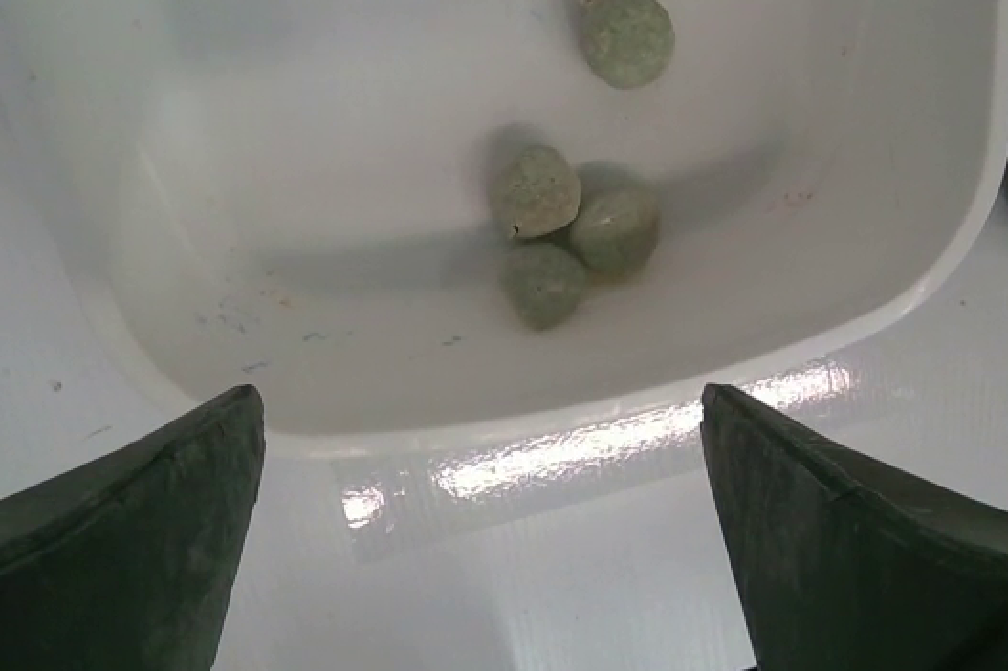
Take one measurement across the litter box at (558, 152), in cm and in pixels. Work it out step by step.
Physical span ≈ 27.6 cm
Edge pixels: (20, 152), (1005, 152)
Apparent span = 1005 − 20 = 985 px
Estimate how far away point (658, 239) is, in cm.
29.2
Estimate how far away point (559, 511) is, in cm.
31.5
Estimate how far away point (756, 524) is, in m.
0.119
